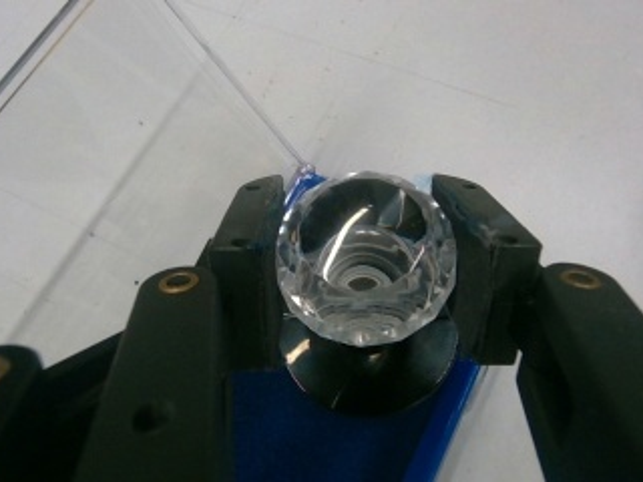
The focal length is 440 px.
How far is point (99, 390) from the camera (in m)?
0.07
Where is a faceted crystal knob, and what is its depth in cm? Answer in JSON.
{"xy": [366, 248], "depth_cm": 10.0}
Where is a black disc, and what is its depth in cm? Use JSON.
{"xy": [372, 380], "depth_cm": 10.6}
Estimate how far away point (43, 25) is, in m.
0.22
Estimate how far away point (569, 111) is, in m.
0.17
